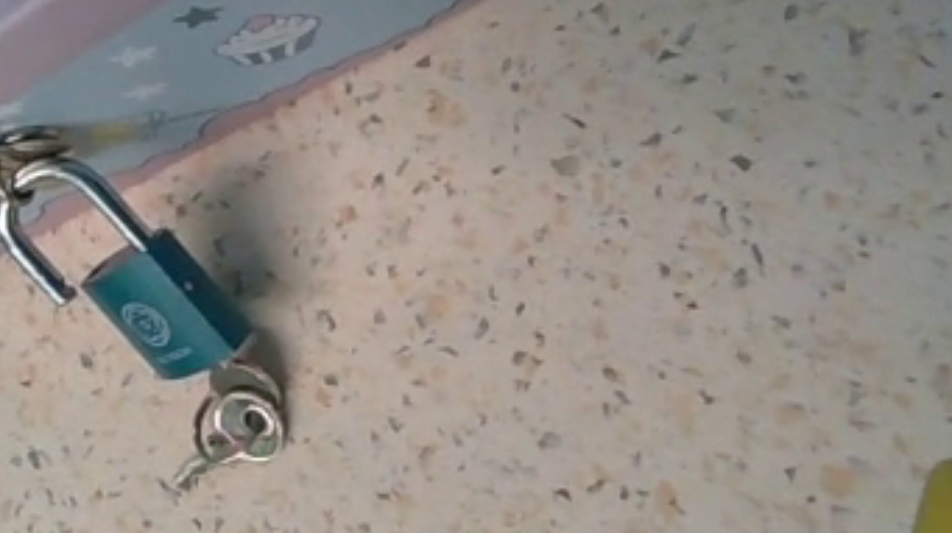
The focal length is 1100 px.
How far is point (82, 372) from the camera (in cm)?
23.2
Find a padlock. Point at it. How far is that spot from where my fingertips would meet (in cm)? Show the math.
Where the fingertips would meet: pixel (366, 517), depth ≈ 9.3 cm
Padlock: pixel (152, 288), depth ≈ 19.1 cm
Ahead = object depth - fingertip depth = 19.1 - 9.3 = 9.8 cm
Right of the fingertips ≈ -3.6 cm
Down from the fingertips ≈ -0.4 cm
Distance = √(ahead² + right² + down²) = √(9.8² + (-3.6)² + (-0.4)²) = 10.4 cm
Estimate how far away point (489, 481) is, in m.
0.18
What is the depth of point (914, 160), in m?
0.15
